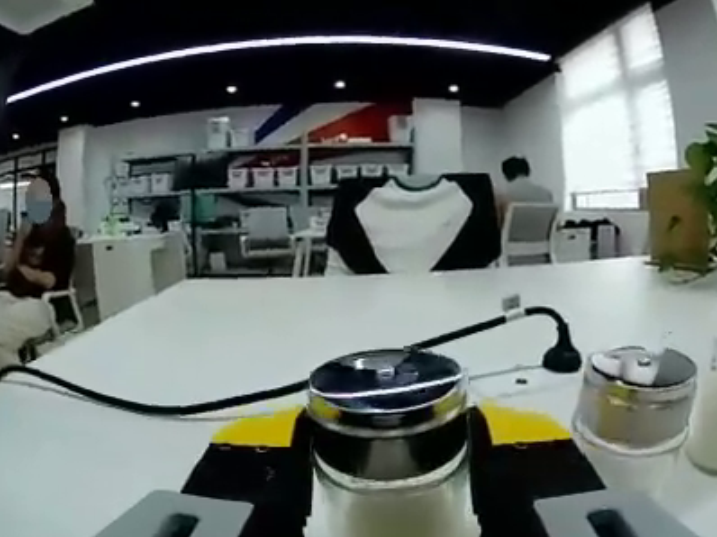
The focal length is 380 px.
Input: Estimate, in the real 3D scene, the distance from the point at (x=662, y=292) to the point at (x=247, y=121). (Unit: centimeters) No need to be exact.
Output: ~536 cm
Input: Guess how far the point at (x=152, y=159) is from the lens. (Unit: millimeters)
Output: ~4542 mm
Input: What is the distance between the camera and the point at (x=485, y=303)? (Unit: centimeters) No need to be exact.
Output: ~56 cm
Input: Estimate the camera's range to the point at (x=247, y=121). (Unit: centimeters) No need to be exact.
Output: ~495 cm
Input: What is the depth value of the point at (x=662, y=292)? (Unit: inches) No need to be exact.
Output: ~20 in
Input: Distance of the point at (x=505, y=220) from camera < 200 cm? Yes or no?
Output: no
